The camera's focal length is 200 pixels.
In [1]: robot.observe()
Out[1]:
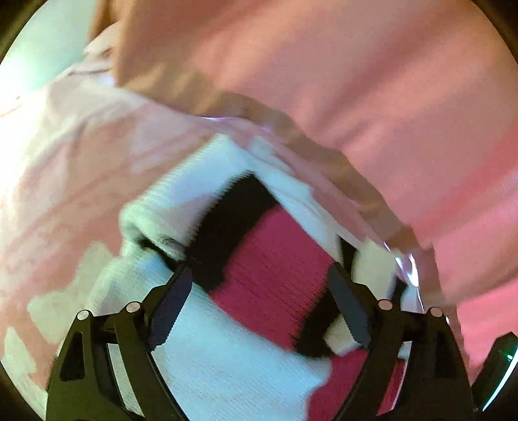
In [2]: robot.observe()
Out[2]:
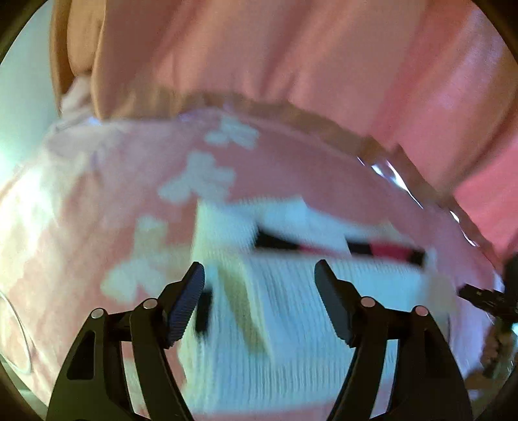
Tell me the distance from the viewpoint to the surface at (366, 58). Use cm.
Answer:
Around 24.4 centimetres.
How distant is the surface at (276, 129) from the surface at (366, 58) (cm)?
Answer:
Around 25.3 centimetres.
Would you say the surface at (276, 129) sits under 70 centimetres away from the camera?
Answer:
Yes.
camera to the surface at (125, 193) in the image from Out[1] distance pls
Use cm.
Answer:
Around 16.4 centimetres.
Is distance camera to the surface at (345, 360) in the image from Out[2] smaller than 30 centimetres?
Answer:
Yes.
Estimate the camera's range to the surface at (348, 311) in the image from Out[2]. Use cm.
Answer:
Around 7.1 centimetres.
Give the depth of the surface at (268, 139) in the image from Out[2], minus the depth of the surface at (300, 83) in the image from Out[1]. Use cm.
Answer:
17.5 centimetres.
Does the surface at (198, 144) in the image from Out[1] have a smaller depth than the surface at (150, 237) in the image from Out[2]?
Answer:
No.
